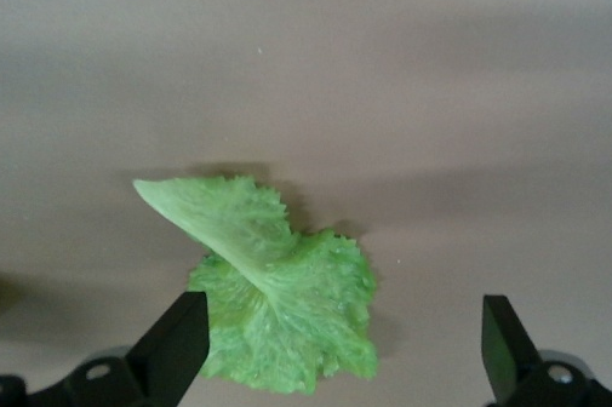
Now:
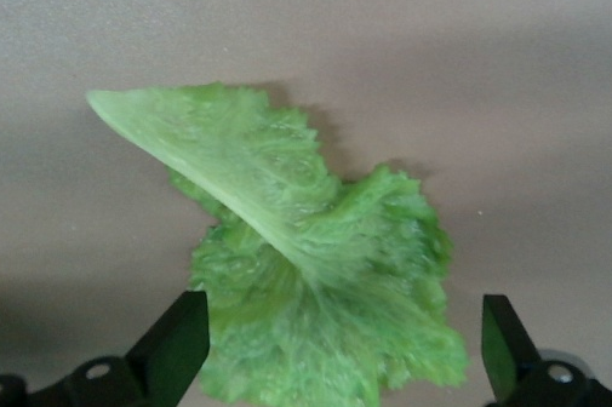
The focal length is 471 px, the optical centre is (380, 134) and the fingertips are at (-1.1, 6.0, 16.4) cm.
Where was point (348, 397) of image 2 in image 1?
[293, 380]
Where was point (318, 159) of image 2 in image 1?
[285, 224]
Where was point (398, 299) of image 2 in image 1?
[333, 318]
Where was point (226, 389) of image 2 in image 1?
[207, 368]
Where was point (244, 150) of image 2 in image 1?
[234, 218]
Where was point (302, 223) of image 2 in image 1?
[270, 265]
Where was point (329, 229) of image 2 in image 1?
[288, 271]
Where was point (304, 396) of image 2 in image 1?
[262, 377]
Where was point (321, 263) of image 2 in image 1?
[282, 292]
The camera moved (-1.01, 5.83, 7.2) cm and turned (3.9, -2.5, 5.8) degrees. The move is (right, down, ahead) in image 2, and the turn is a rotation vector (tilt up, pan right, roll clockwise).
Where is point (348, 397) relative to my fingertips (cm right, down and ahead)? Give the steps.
Same point in image 1: (293, 380)
Lens distortion: small
Without the rotation = (293, 380) rotated by (-3.9, 2.5, -5.8) degrees = (339, 428)
Disparity in y = 428 - 397 = 31 px
Pixels from centre = 428 - 134 = 294 px
Depth = (focal length * move down - pixels from centre * move ahead) / disparity = (471 * 5.83 - 294 * 7.2) / 31 = (2745.93 - 2116.8) / 31 = 629.13 / 31 = 20.3 cm
Right of the camera ≈ -1.4 cm
Down from the camera ≈ 11.5 cm
From the fingertips = (right, down, depth) - fingertips = (-1.4, 11.5, 20.3) - (-1.1, 6.0, 16.4) = (-0.3, 5.5, 3.9) cm
Is that point where the fingertips would close? no
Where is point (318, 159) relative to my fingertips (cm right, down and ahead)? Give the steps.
Same point in image 1: (285, 224)
Lens distortion: small
Without the rotation = (285, 224) rotated by (-3.9, 2.5, -5.8) degrees = (316, 265)
Disparity in y = 265 - 159 = 106 px
Pixels from centre = 265 - 134 = 131 px
Depth = (focal length * move down - pixels from centre * move ahead) / disparity = (471 * 5.83 - 131 * 7.2) / 106 = (2745.93 - 943.2) / 106 = 1802.73 / 106 = 17.0 cm
Right of the camera = (x - centre x) * depth / focal length = (318 - 380) * 17.0 / 471 = -2.2 cm
Down from the camera = (y - centre y) * depth / focal length = (159 - 134) * 17.0 / 471 = 0.9 cm
From the fingertips = (right, down, depth) - fingertips = (-2.2, 0.9, 17.0) - (-1.1, 6.0, 16.4) = (-1.1, -5.1, 0.6) cm
Is that point where the fingertips would close? no
